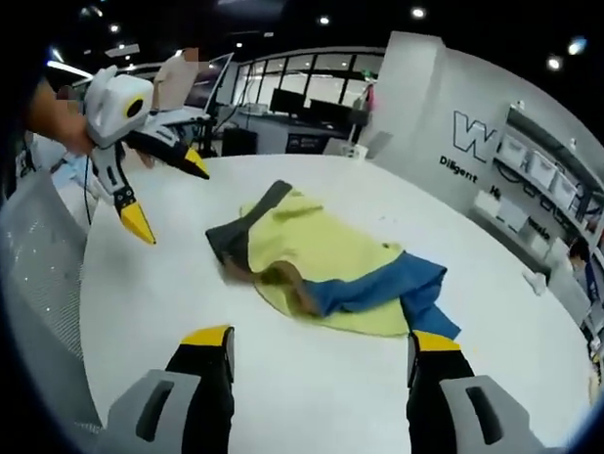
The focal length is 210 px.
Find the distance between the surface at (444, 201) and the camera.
The surface at (444, 201) lies at roughly 2.10 meters from the camera.
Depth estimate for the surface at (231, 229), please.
From the lens, the surface at (231, 229) is about 0.30 meters away.
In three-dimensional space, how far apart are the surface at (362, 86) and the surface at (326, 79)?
The surface at (362, 86) and the surface at (326, 79) are 0.89 meters apart.
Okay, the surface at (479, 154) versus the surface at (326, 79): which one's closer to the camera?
Between the surface at (326, 79) and the surface at (479, 154), the nearer to the camera turns out to be the surface at (479, 154).
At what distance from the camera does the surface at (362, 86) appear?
The surface at (362, 86) appears at a camera distance of 2.94 meters.
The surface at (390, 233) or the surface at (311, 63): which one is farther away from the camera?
Checking the surface at (390, 233) against the surface at (311, 63), the farther from the camera turns out to be the surface at (311, 63).
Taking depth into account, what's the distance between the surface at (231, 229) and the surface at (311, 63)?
Measured point to point, the surface at (231, 229) and the surface at (311, 63) are 4.88 meters apart.
